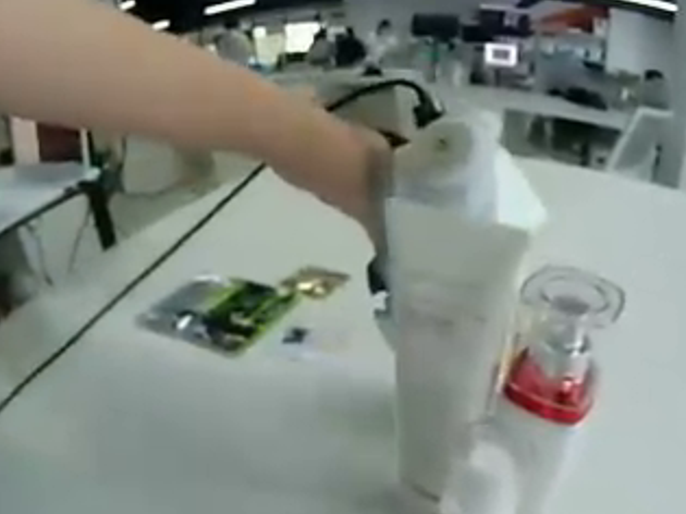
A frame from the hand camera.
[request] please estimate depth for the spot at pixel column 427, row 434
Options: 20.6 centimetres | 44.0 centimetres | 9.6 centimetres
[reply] 20.6 centimetres
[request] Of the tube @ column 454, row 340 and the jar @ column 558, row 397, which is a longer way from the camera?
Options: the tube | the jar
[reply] the tube
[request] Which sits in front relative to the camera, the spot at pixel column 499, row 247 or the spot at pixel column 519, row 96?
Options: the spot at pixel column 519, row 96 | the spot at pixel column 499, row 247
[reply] the spot at pixel column 499, row 247
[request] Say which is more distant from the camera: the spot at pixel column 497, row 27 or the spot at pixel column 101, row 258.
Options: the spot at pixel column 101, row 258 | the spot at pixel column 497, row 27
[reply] the spot at pixel column 497, row 27
